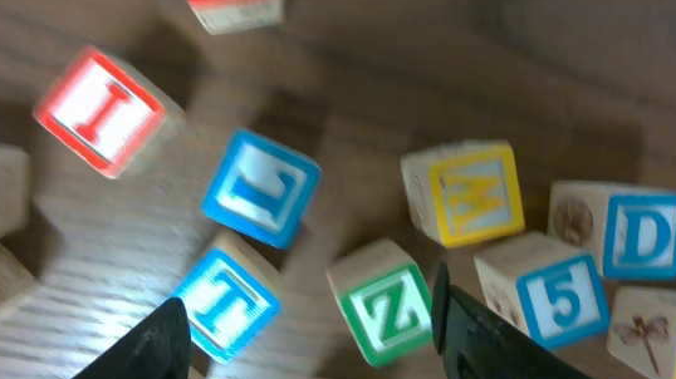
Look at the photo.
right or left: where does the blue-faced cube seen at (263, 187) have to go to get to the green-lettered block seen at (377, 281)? right
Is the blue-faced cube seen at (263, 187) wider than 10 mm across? yes
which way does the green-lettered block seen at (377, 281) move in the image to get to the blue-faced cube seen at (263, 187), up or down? up
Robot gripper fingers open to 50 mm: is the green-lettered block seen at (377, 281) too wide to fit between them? no
